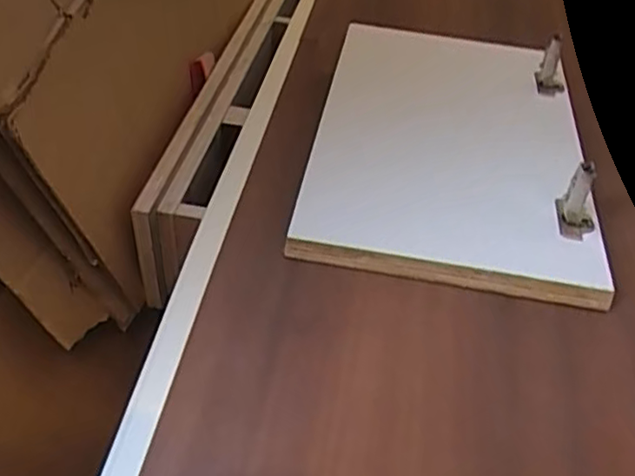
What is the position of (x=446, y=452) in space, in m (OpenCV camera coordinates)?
(0.104, 0.174, 0.517)

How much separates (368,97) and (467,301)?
0.34m

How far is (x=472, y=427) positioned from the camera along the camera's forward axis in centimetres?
53.2

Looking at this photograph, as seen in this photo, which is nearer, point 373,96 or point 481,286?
point 481,286

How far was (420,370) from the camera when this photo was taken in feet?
1.84

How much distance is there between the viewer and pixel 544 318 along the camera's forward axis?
23.98 inches

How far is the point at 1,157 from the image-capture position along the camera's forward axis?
0.54 m

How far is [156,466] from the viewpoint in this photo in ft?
1.63

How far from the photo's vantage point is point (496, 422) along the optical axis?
21.06 inches

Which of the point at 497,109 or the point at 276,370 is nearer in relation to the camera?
the point at 276,370

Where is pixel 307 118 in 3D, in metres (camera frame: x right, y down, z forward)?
(-0.013, -0.149, 0.800)

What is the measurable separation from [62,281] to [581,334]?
516mm

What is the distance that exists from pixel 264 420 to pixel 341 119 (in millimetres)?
409

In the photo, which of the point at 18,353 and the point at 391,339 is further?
the point at 18,353

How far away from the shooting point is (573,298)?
2.042 ft

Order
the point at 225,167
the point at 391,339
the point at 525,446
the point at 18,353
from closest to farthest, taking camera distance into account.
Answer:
the point at 525,446 → the point at 391,339 → the point at 18,353 → the point at 225,167

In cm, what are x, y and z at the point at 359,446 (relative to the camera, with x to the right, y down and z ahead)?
(3.4, 16.8, 51.7)

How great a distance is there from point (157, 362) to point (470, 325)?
28.6 cm

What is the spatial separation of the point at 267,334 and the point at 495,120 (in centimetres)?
42.6

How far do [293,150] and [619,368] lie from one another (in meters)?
0.42

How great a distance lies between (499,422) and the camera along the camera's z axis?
53.5 centimetres

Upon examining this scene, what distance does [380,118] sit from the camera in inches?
31.47

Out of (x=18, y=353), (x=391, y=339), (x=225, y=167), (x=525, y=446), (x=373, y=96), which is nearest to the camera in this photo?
(x=525, y=446)
